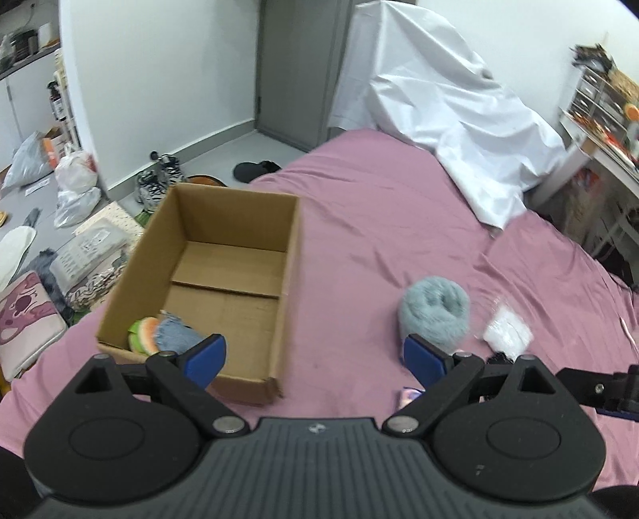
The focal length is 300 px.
Q: Farther one, the surface at column 155, row 165 or the surface at column 280, row 117?
A: The surface at column 280, row 117.
Q: If you stretched a string from the surface at column 378, row 331 straight to the surface at column 155, row 165, how long would it be in cm?
A: About 120.1 centimeters.
Q: Which object, the surface at column 257, row 230 or the surface at column 251, row 58, has more distance to the camera?
A: The surface at column 251, row 58.
Q: Out of the surface at column 479, row 225 and the surface at column 113, row 304, which one is the farther away?
A: The surface at column 479, row 225.
Q: In this picture, how far from the camera is the surface at column 378, row 331 in cm?
A: About 31.9 centimeters.
Q: Distance of the surface at column 479, row 225 relative to the surface at column 251, row 58 in cm?
A: About 140.5 centimeters.
